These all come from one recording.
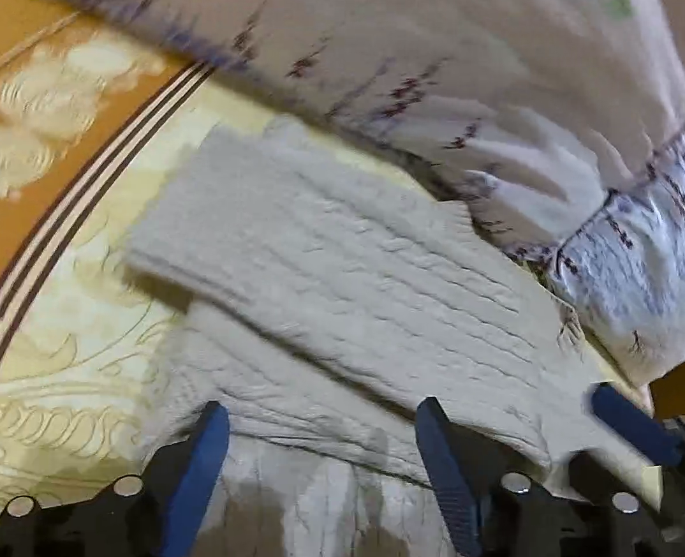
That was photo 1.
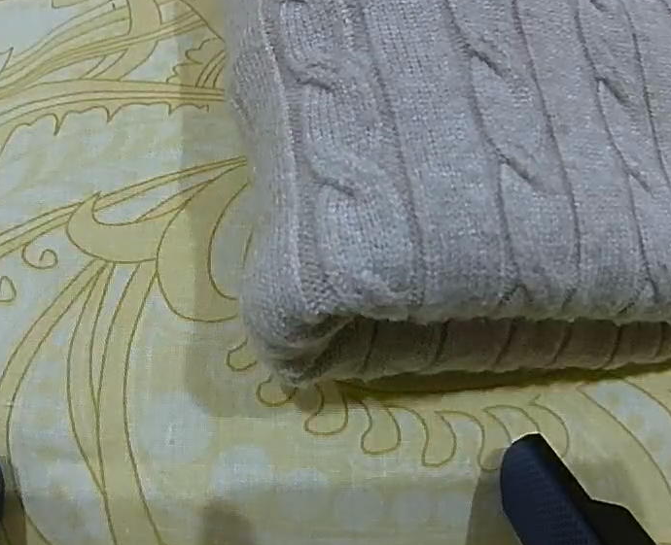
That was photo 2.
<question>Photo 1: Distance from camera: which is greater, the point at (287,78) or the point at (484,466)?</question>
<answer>the point at (287,78)</answer>
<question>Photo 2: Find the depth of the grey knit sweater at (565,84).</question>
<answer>96 mm</answer>
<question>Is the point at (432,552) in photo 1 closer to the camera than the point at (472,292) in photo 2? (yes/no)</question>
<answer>no</answer>
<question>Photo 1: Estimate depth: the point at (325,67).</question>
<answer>207 mm</answer>
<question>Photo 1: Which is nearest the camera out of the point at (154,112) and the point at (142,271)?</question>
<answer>the point at (142,271)</answer>
